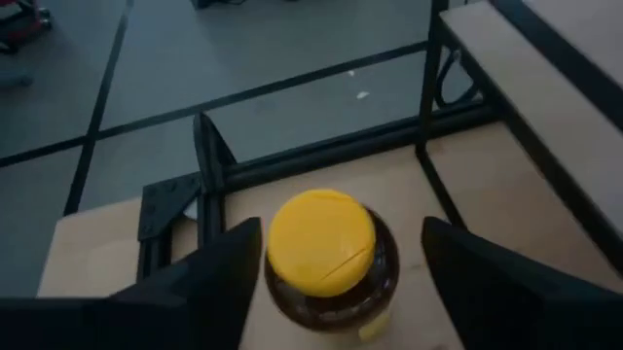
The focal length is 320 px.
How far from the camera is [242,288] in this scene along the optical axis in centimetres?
8.7

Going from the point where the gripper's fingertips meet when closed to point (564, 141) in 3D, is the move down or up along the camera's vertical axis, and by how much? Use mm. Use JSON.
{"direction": "up", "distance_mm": 35}

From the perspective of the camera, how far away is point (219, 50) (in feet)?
6.263

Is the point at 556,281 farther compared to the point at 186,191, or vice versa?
the point at 186,191

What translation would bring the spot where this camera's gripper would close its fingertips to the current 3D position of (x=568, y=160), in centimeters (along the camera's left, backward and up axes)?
(-9.4, -1.8, 2.6)

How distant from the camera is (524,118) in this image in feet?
0.465

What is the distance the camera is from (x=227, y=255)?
0.077 metres

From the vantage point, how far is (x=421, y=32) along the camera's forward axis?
1.673 meters

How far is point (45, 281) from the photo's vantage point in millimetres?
304

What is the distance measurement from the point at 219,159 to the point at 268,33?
181.8 cm

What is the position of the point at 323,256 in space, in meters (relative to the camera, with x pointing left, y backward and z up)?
(-0.003, -0.093, -0.023)

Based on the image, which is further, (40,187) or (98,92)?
(98,92)

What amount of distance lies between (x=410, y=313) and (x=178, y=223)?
0.755 feet

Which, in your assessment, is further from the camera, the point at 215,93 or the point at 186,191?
the point at 215,93

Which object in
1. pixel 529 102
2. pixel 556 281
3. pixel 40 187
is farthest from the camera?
pixel 40 187

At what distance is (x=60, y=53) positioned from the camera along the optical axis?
7.312 ft

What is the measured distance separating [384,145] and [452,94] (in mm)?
1095

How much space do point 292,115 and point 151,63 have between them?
1106 mm

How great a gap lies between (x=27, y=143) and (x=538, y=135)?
2.355m

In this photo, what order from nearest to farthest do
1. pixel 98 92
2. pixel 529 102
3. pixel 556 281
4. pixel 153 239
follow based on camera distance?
1. pixel 556 281
2. pixel 529 102
3. pixel 153 239
4. pixel 98 92

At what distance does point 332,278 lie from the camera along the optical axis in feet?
0.300

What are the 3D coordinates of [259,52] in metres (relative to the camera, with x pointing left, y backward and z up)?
(0.318, -1.828, 0.734)

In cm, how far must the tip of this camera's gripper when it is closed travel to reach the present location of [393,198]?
19.1

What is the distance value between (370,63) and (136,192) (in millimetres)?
1287

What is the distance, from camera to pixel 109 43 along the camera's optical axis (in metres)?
2.189

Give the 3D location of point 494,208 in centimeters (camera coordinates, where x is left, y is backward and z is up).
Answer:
(-15.4, -26.9, -2.6)

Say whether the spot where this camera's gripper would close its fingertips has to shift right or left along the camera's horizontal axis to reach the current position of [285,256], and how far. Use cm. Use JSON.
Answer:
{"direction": "left", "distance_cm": 1.9}
